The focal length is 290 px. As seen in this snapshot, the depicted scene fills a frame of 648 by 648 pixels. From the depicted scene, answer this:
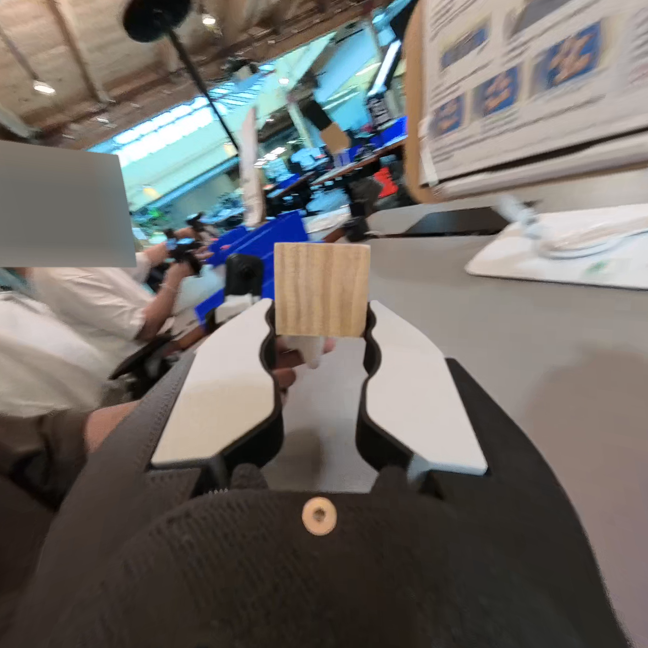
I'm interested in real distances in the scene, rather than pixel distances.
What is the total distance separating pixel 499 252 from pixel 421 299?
0.136 metres

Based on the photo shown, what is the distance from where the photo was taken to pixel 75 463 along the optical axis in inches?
14.08

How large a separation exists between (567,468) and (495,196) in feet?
1.902

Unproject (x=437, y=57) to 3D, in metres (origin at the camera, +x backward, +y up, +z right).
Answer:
(-0.330, 0.312, 0.133)

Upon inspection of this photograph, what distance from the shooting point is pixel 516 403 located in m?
0.254

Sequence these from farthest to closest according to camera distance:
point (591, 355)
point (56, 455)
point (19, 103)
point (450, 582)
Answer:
point (19, 103) > point (56, 455) > point (591, 355) > point (450, 582)

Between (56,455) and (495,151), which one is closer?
(495,151)

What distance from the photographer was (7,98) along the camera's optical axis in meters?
3.727

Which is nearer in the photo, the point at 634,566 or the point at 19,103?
the point at 634,566

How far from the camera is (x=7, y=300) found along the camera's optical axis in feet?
3.577

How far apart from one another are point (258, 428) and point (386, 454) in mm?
32

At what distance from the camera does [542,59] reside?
0.249m

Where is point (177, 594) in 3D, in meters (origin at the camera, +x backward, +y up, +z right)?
(-0.042, -0.039, -0.021)

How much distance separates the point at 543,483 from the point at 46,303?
1289 millimetres

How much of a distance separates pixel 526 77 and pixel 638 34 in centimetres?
7.3

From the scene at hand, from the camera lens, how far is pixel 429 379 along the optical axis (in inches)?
3.38

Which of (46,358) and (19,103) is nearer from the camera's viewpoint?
(46,358)

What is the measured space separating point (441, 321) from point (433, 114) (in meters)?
0.258

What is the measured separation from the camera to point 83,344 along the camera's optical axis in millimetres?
1086

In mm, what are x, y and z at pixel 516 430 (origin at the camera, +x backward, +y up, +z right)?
(-72, -26, 48)

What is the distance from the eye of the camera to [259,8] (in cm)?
473.0

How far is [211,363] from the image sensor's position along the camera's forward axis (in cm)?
9.0

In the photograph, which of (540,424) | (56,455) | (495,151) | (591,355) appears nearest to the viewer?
(540,424)
